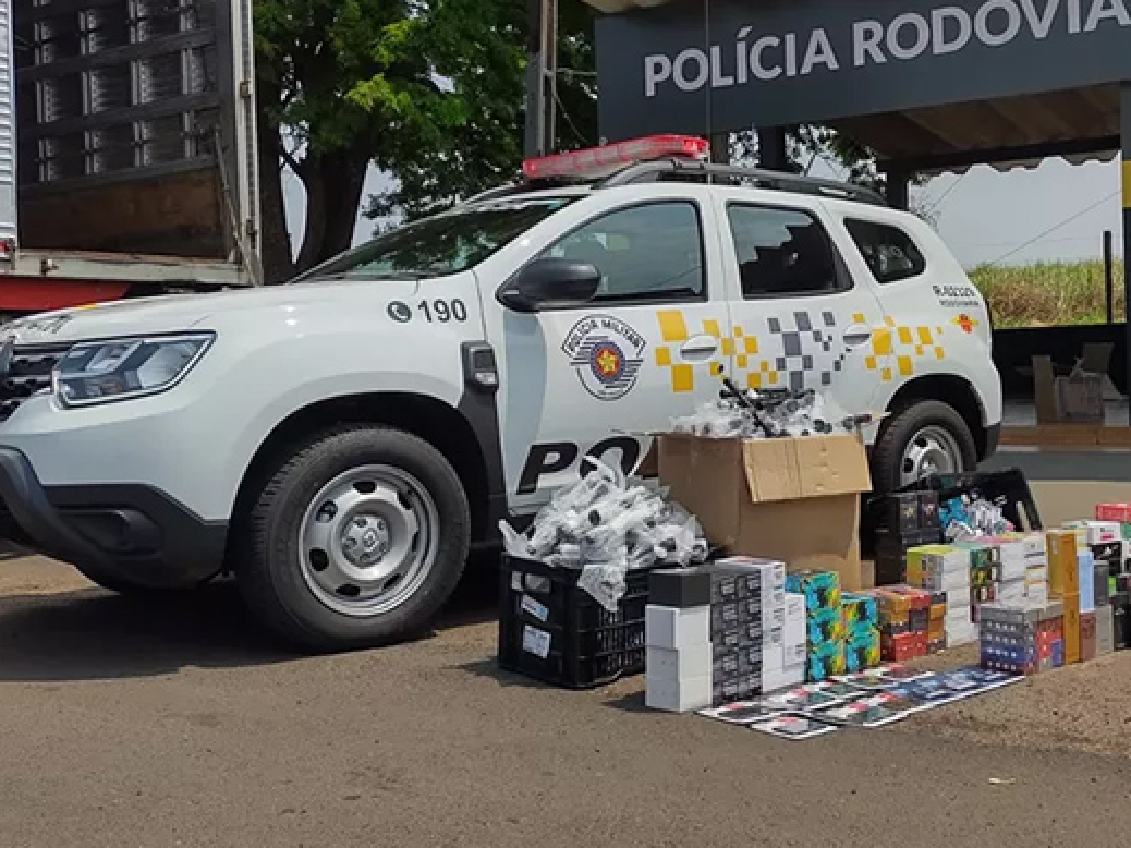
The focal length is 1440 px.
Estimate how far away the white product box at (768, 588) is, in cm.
467.2
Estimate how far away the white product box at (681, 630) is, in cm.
449.2
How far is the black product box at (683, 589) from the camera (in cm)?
449.2
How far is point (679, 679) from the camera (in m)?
4.49
